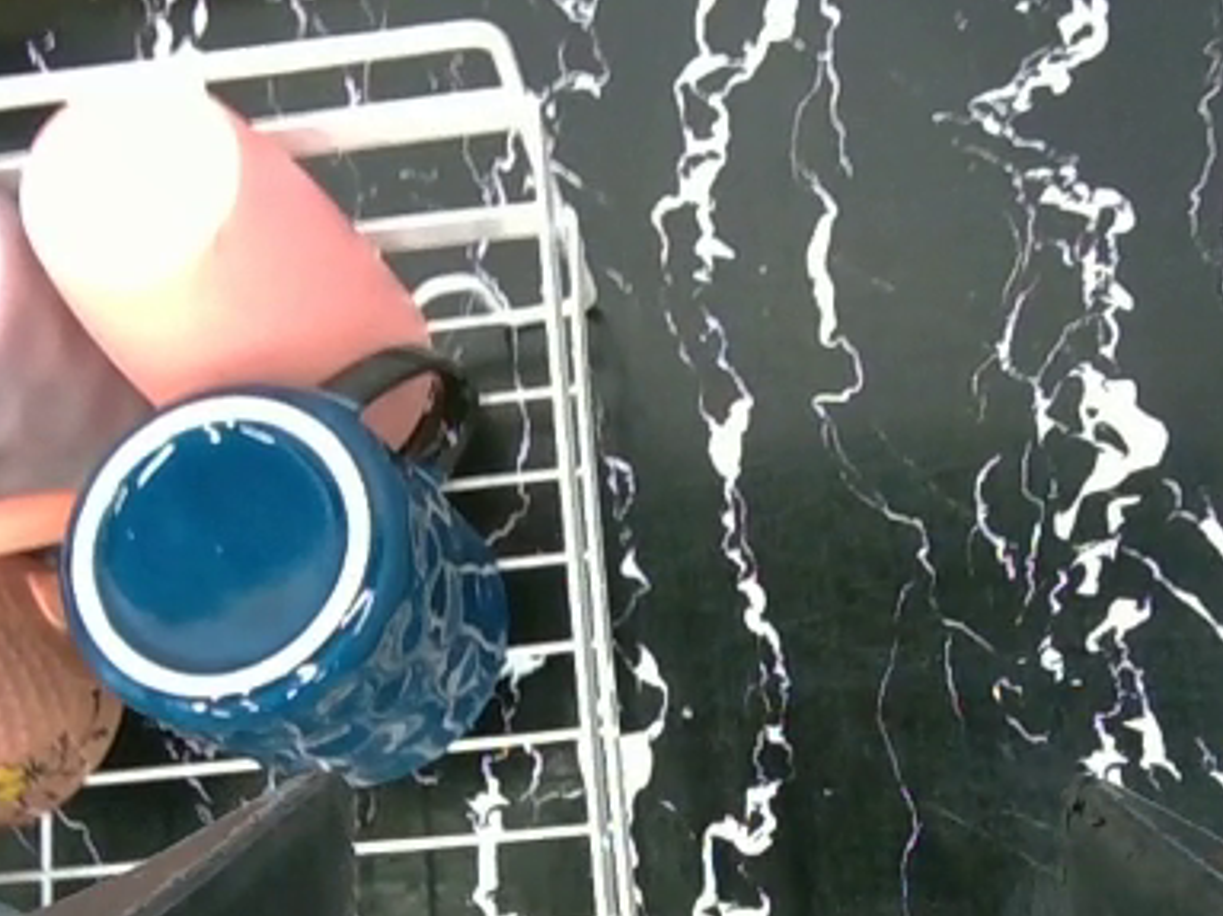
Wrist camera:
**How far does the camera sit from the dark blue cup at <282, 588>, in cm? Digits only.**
27.7

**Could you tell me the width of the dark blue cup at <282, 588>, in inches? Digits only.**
4.3

